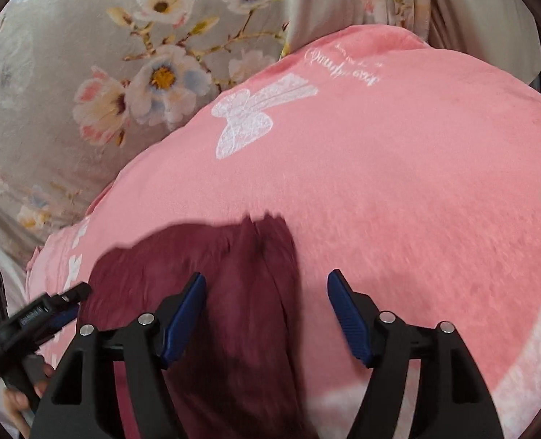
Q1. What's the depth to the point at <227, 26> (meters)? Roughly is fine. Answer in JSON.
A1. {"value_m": 0.37}

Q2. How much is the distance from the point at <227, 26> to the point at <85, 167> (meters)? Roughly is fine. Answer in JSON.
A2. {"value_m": 0.54}

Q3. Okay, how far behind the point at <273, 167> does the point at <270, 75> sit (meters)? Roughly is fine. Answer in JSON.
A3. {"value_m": 0.21}

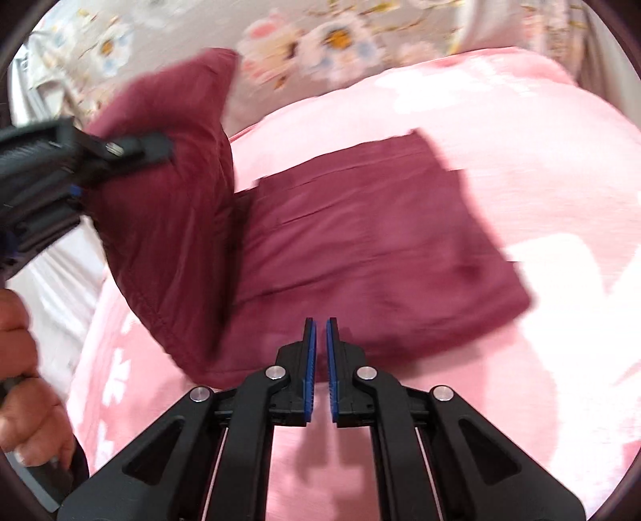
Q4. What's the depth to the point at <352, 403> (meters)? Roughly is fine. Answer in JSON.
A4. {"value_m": 0.07}

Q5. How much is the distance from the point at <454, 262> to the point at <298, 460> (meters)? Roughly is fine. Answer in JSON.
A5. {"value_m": 0.18}

